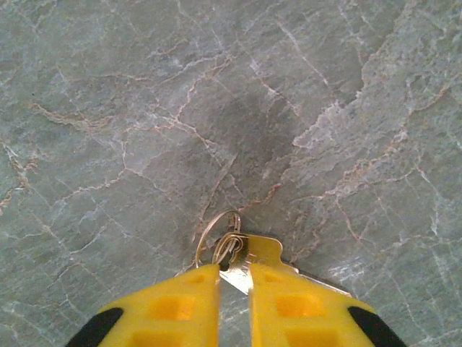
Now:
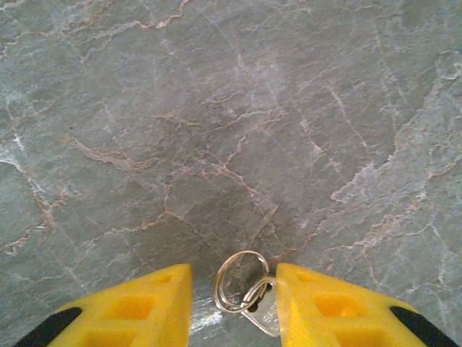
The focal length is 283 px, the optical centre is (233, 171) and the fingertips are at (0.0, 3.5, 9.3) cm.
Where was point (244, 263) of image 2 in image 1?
[207, 217]
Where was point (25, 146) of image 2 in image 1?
out of view
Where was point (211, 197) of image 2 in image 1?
[167, 151]
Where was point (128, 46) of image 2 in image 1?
[72, 9]
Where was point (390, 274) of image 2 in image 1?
[371, 226]
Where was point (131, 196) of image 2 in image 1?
[92, 156]
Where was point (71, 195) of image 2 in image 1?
[41, 158]
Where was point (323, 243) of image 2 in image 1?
[289, 194]
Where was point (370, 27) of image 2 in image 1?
out of view
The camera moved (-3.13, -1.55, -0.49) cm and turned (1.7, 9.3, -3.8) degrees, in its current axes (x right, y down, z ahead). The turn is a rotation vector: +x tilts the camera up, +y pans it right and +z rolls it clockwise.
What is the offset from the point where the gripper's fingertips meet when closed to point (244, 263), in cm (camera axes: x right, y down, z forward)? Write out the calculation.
In image 1: (207, 217)
Lens distortion: small
With the camera's turn undone = (207, 217) rotated by (-1.7, -9.3, 3.8) degrees = (156, 224)
Shift in x = 156 - 244 = -88 px
Pixels from centre = 156 - 233 = -77 px
Depth = (focal length · move right - pixels from centre · move ahead) / shift = (283 · (-3.13) - (-77) · (-0.49)) / (-88) = (-885.79 - 37.73) / (-88) = -923.52 / (-88) = 10.5 cm
Right of the camera = (x - centre x) · depth / focal length = (244 - 233) · 10.5 / 283 = 0.4 cm
Down from the camera = (y - centre y) · depth / focal length = (263 - 171) · 10.5 / 283 = 3.4 cm
From the fingertips = (right, down, depth) - fingertips = (0.4, 3.4, 10.5) - (0.0, 3.5, 9.3) = (0.4, -0.1, 1.2) cm
Between the fingers? maybe
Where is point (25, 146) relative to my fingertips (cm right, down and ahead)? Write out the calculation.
In image 1: out of view, so can't triangulate
Depth ≈ 9.2 cm
Right of the camera = (x - centre x) · depth / focal length = (25 - 233) · 9.2 / 283 = -6.8 cm
Down from the camera = (y - centre y) · depth / focal length = (146 - 171) · 9.2 / 283 = -0.8 cm
From the fingertips = (right, down, depth) - fingertips = (-6.8, -0.8, 9.2) - (0.0, 3.5, 9.3) = (-6.8, -4.3, -0.1) cm
Between the fingers? no
